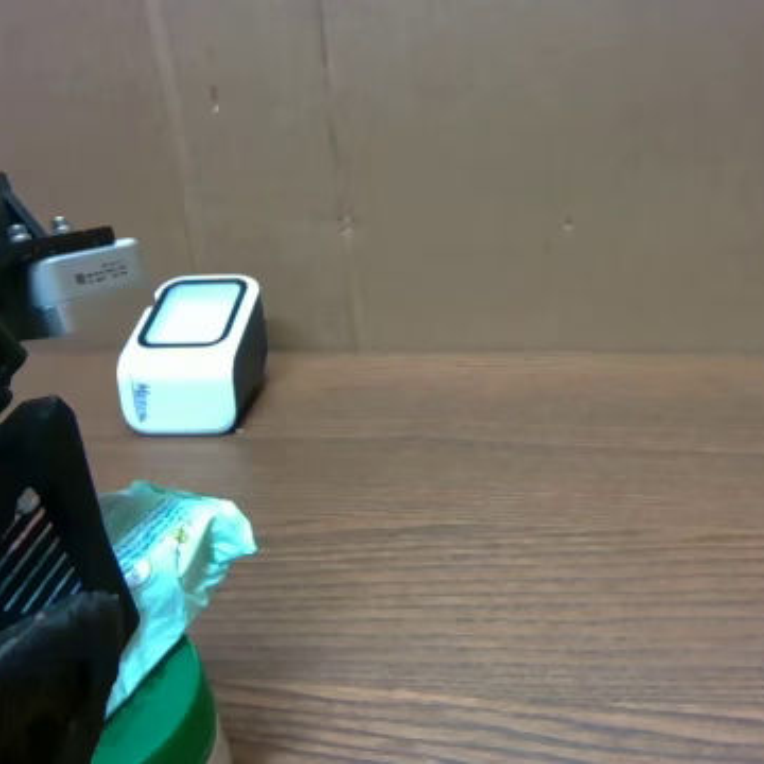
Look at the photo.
### Is the straight-line distance from the robot's fingertips to the green-lidded jar at (162, 731) at most 320 mm?
Yes.

### Should the robot move its gripper left or right to get away from the teal packet at (181, 531)?
Right.

